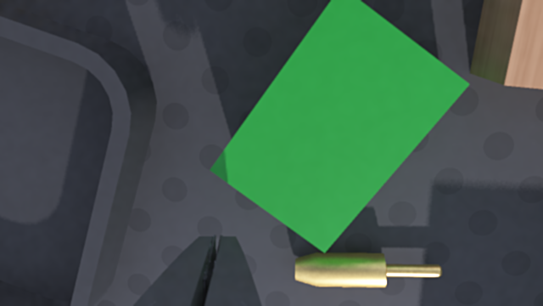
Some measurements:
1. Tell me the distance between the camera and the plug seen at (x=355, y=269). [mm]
152
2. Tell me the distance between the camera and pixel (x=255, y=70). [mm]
149
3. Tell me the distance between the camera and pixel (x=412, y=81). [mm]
114
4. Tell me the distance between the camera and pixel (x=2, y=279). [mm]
177
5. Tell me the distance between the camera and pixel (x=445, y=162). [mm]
150
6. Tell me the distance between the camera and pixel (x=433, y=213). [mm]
154
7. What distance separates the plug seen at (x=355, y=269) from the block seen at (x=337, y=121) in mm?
57
